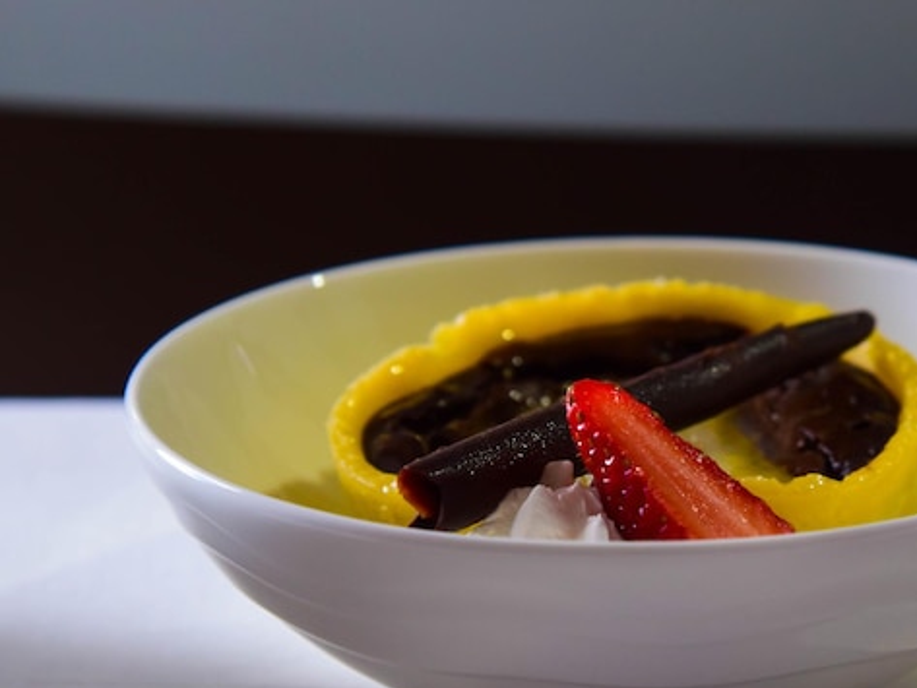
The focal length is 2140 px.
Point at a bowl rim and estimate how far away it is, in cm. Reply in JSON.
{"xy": [642, 545], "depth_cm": 24.7}
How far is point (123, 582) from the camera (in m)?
0.338
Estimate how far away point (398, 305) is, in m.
0.395
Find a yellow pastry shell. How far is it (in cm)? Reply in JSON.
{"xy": [718, 437], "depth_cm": 33.8}
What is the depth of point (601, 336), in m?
0.364
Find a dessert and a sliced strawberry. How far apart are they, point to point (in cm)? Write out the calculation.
Dessert: at (621, 349), depth ≈ 35.9 cm
Sliced strawberry: at (658, 473), depth ≈ 27.9 cm
Offset in the image plane ≈ 1.9 cm
Depth offset = 35.9 - 27.9 = 8.0 cm
Total distance = √(offset in the image plane² + depth offset²) = √(1.9² + 8.0²) = 8.2 cm
